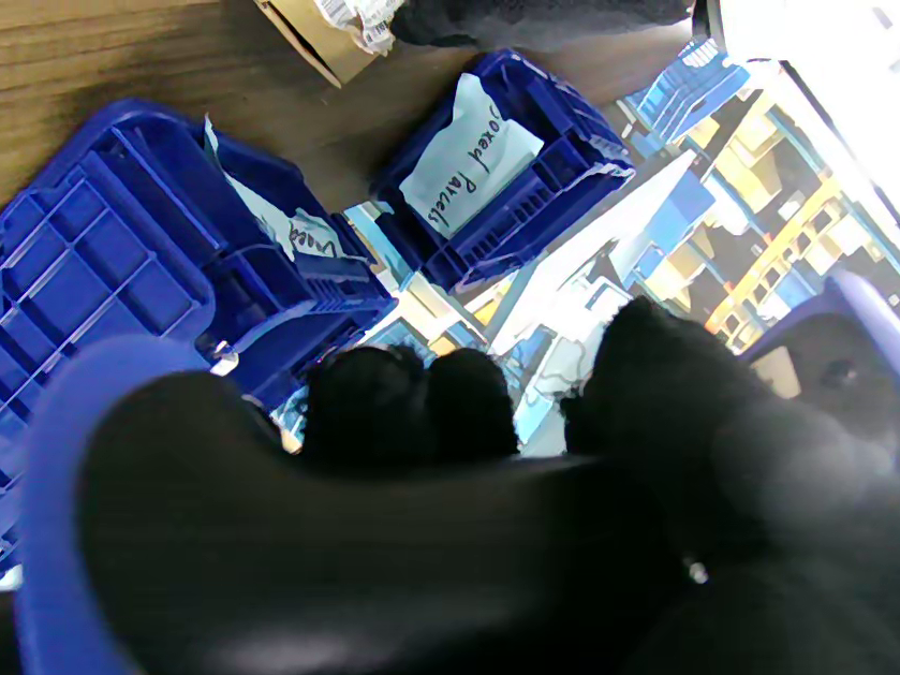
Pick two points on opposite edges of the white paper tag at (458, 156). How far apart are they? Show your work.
Actual size ≈ 12.3 cm
Endpoints: (410, 205), (500, 114)
Apparent size = √((500 − 410)² + (205 − 114)²) = 128 px
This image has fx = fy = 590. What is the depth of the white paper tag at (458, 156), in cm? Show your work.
Distance from the camera = focal length × actual size / apparent size = 590 × 12.3 / 128 = 56.7 cm
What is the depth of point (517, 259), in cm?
78.0
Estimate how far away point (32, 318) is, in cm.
27.6
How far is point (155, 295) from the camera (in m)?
0.269
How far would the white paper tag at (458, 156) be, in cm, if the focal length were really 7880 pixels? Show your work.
Distance from the camera = focal length × actual size / apparent size = 7880 × 12.3 / 128 = 757.2 cm
